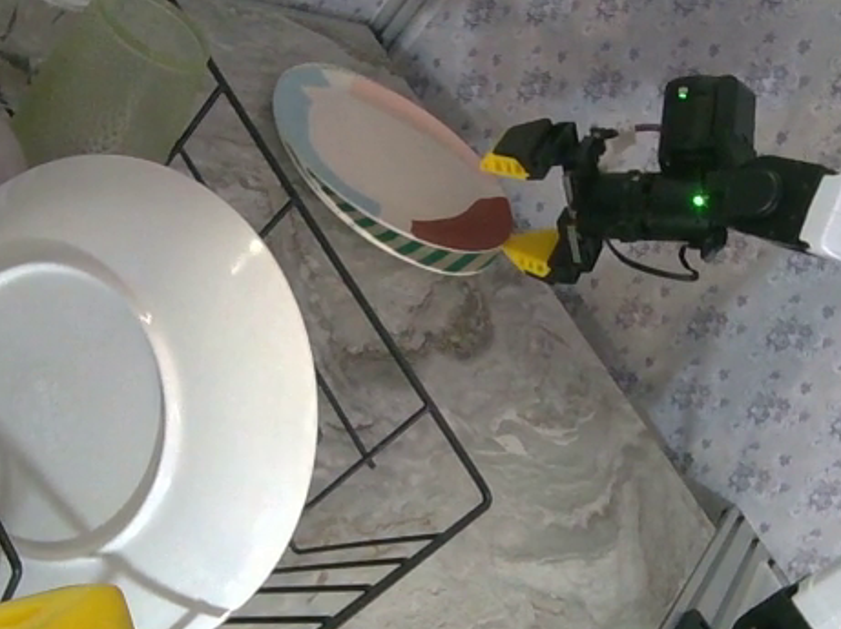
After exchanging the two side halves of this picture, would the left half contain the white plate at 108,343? No
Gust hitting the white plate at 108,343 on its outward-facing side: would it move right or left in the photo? Right
